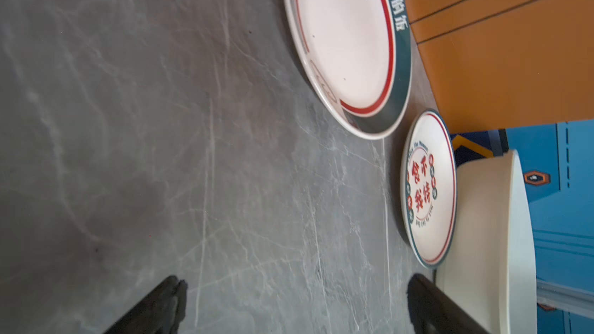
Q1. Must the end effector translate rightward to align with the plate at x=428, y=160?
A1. yes

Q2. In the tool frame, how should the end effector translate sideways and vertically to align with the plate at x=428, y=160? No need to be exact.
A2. Move 8 in to the right and 3 in down.

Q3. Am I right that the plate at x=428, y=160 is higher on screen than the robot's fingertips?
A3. Yes.

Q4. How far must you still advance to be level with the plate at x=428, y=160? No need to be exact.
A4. Something like 10 in.

